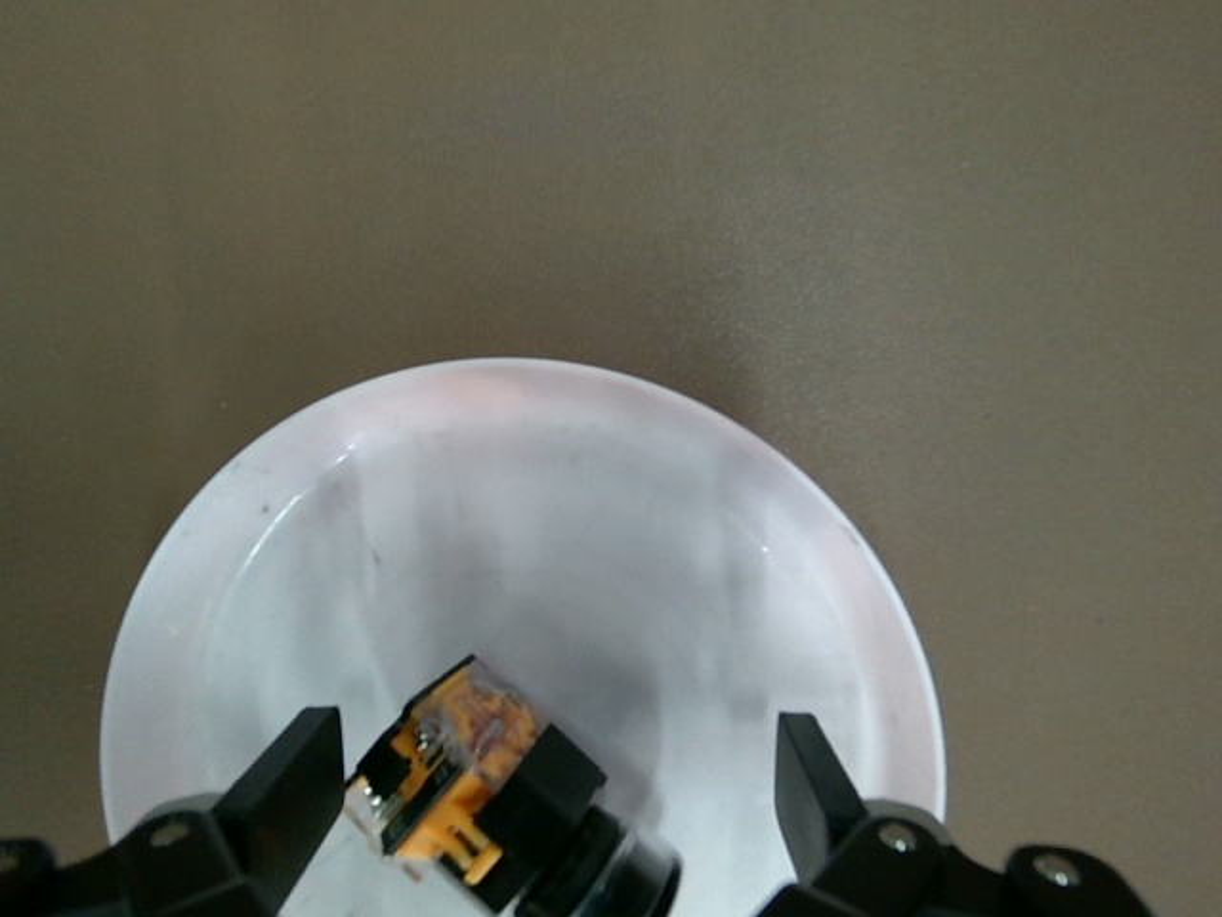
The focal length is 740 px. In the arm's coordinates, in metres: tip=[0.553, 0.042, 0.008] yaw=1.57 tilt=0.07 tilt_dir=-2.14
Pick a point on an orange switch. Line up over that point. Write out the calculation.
Orange switch: at (476, 776)
Going straight down, the gripper lands at: (566, 730)
Offset right in the image ~ -0.015 m
Offset up in the image ~ 0.001 m
Image right, in the arm's axes = (cos(yaw), sin(yaw)) = (cos(1.57), sin(1.57)) = (0.001, 1.000)
Image up, in the arm's axes = (-sin(yaw), cos(yaw)) = (-1.000, 0.001)
Move = offset right * image right + offset up * image up = -0.015 * (0.001, 1.000) + 0.001 * (-1.000, 0.001) = (-0.001, -0.015) m
New position = tip + move = (0.553, 0.042) + (-0.001, -0.015) = (0.552, 0.027) m
Length of the move = sqrt((-0.001)**2 + (-0.015)**2) = 0.015 m
Lined up before the move (within 0.02 m)? 0.015 < 0.02, so yes
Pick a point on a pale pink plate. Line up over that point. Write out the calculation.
Pale pink plate: at (571, 499)
Going straight down, the gripper lands at: (566, 730)
Offset right in the image ~ 0.001 m
Offset up in the image ~ 0.050 m
Image right, in the arm's axes = (cos(yaw), sin(yaw)) = (cos(1.57), sin(1.57)) = (0.001, 1.000)
Image up, in the arm's axes = (-sin(yaw), cos(yaw)) = (-1.000, 0.001)
Move = offset right * image right + offset up * image up = 0.001 * (0.001, 1.000) + 0.050 * (-1.000, 0.001) = (-0.050, 0.001) m
New position = tip + move = (0.553, 0.042) + (-0.050, 0.001) = (0.503, 0.043) m
Length of the move = sqrt((-0.050)**2 + 0.001**2) = 0.050 m
Lined up before the move (within 0.02 m)? 0.050 >= 0.02, so no
